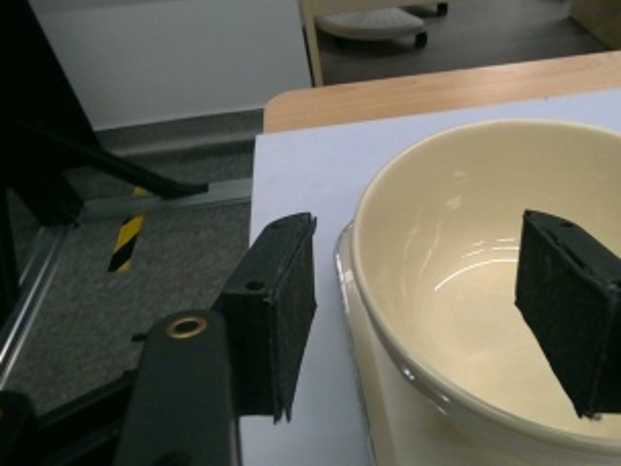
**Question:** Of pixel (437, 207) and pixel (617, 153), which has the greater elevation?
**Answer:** pixel (617, 153)

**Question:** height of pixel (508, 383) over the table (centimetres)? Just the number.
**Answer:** 0.0

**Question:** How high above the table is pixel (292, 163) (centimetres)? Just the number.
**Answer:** 0.0

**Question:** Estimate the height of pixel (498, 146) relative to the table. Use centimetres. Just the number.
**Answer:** 6.2

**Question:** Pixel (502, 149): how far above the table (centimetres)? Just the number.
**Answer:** 6.0

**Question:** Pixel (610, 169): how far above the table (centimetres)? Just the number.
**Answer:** 5.8

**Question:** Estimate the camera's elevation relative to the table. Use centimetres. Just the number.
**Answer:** 16.4

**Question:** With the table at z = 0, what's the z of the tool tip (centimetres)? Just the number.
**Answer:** 7.9

